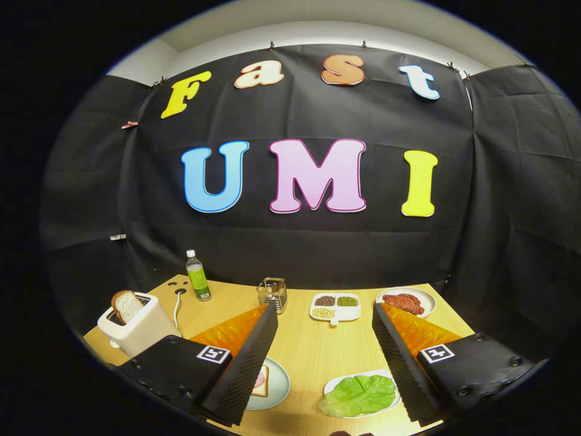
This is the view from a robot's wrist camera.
I'm trying to figure out if the green-labelled bottle at (198, 277) or the wooden table at (306, 352) is closer to the camera. Which? Use a full sentence.
The nearer to the camera, of the green-labelled bottle at (198, 277) and the wooden table at (306, 352), is the wooden table.
Work out how far the point at (440, 215) is from the camera's viewpoint. (Unit: cm) Use a full sentence.
The camera is separated from the point at (440, 215) by 66.7 cm.
The point at (283, 325) or the point at (183, 115), farther from camera? Use a full sentence.
For the point at (283, 325) versus the point at (183, 115), the deeper object is the point at (183, 115).
Find the depth of the point at (226, 220). (Unit: cm) Use a full sentence.
The estimated depth of the point at (226, 220) from the camera is 79.3 cm.
i need the depth for the point at (377, 220)
(Unit: cm) Use a full sentence.
The z-distance from the camera to the point at (377, 220) is 70.1 cm.
What's the depth of the point at (167, 160) in this frame? (Unit: cm) Use a full sentence.
Along the camera's viewing axis, the point at (167, 160) is 81.2 cm out.
What's the distance from my viewpoint to the point at (195, 132)? (Unit: cm) Use a full sentence.
The camera's distance to the point at (195, 132) comes out to 77.6 cm.
Estimate how far the green-labelled bottle at (198, 277) lies from the point at (167, 160) in the physical scene. (Unit: cm) Reply in plain English.
Straight-line distance, the point at (167, 160) to the green-labelled bottle at (198, 277): 65.6 cm.
